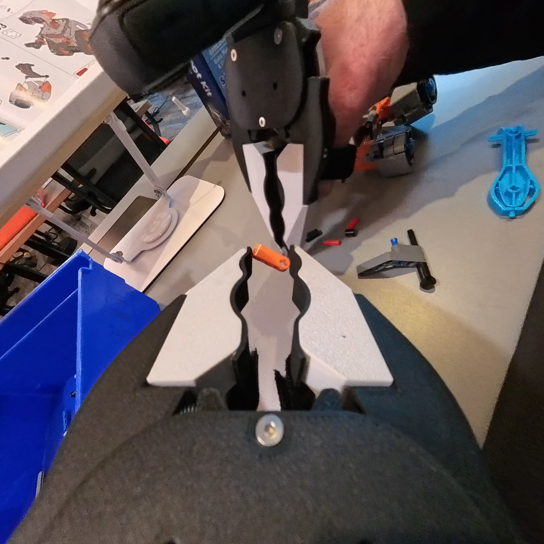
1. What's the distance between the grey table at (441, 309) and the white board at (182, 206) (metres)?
Approx. 0.379 metres.
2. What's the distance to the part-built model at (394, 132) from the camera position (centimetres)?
Approx. 20.4 centimetres.
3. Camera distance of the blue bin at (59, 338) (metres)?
Approx. 0.262 metres.
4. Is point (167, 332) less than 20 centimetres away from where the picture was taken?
Yes.
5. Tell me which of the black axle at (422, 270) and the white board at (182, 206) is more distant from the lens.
The white board.
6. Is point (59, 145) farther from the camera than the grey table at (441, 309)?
Yes.
